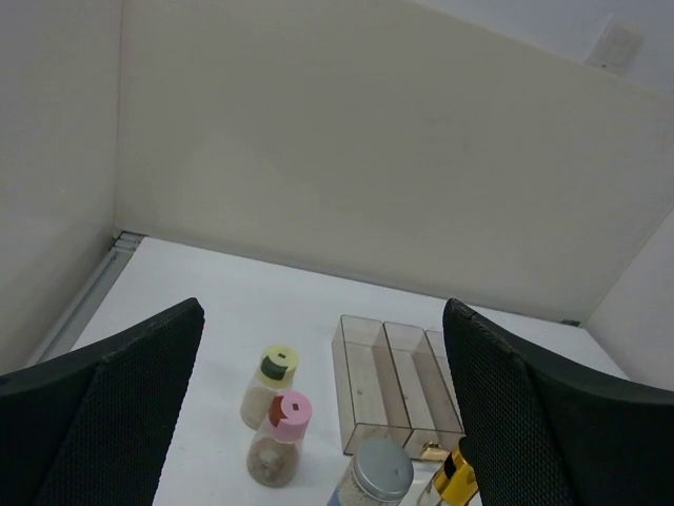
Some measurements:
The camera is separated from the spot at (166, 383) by 11.7 cm.
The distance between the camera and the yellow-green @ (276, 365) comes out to 50.4 cm.
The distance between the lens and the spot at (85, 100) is 58.8 cm.
